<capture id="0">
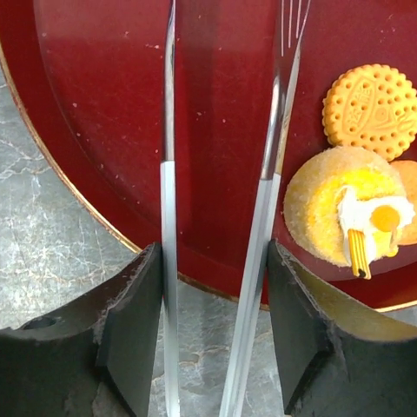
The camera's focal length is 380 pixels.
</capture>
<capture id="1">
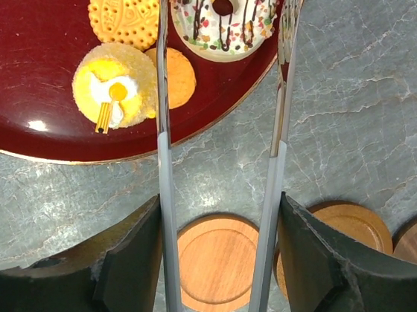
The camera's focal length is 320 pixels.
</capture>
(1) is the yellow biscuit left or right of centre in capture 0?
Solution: right
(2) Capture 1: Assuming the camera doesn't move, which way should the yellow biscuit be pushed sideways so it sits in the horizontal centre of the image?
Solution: right
